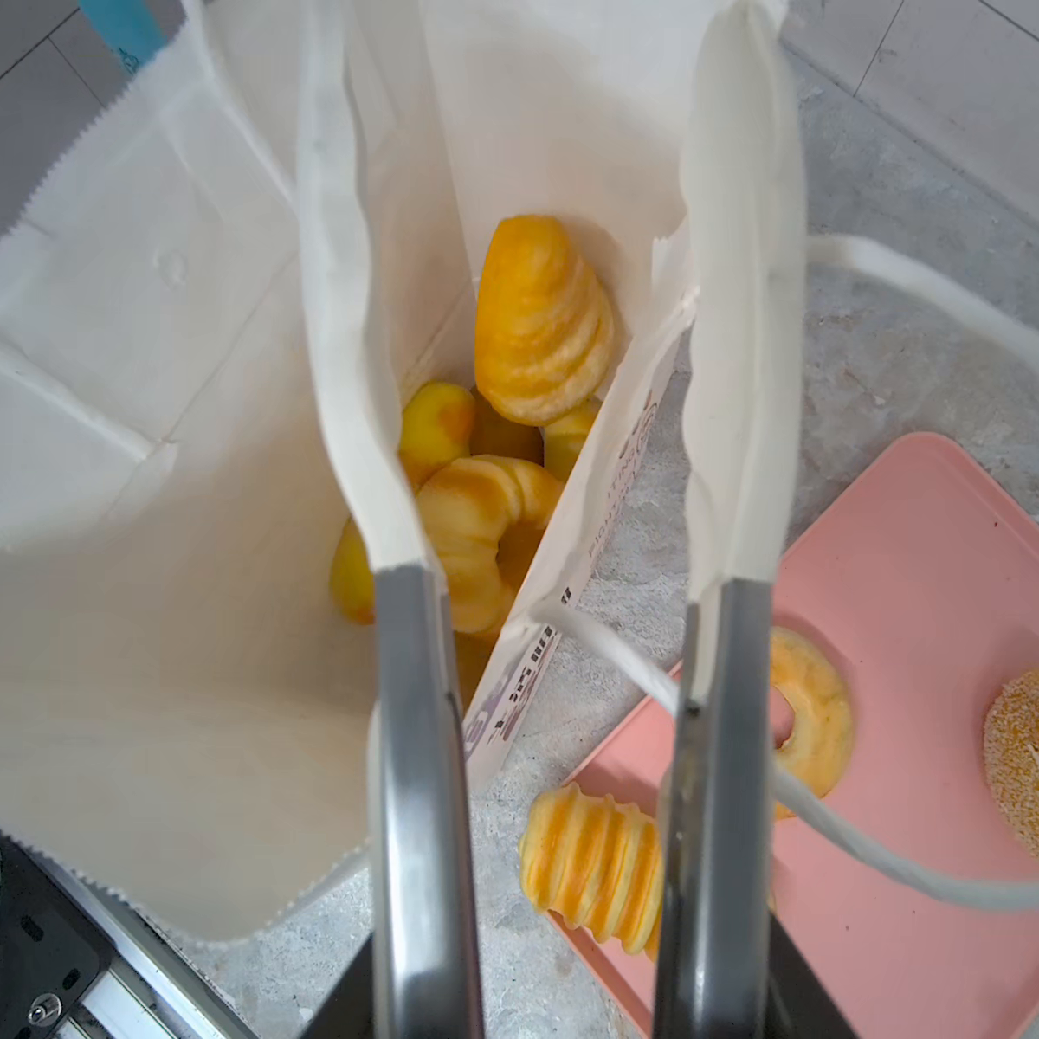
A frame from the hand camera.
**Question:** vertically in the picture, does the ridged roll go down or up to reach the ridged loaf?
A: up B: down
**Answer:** B

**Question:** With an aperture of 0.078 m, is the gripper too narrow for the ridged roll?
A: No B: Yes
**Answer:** A

